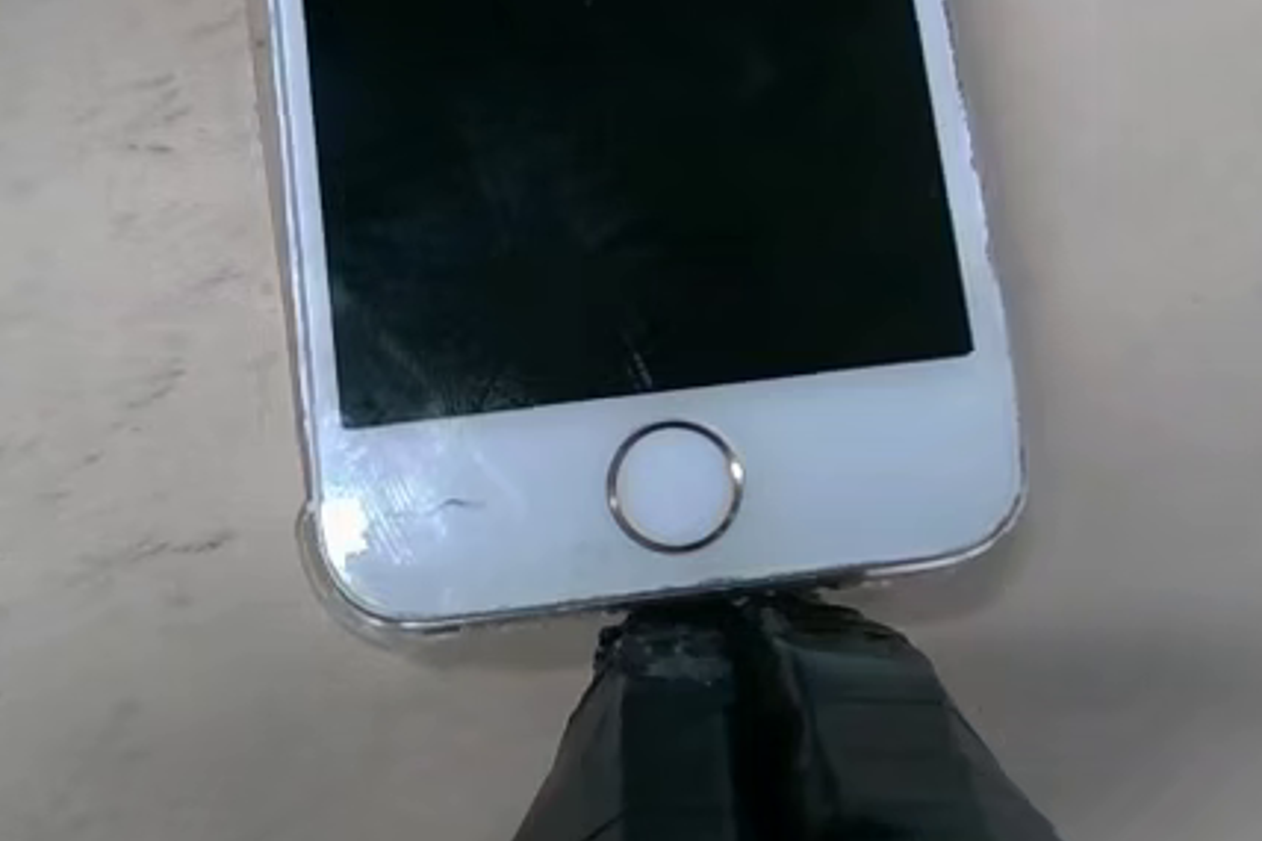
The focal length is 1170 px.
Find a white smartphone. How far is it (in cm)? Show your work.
Pixel: (644, 311)
Edges: (282, 235), (975, 170)
Size in the image = sqrt((975 - 282)^2 + (235 - 170)^2) = 696 px
Actual size: about 5.8 cm
Distance from the camera = focal length * actual size / size in the image = 1170 * 5.8 / 696 = 9.8 cm
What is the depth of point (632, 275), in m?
0.10
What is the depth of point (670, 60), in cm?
9.7
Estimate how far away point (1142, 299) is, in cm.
10.6
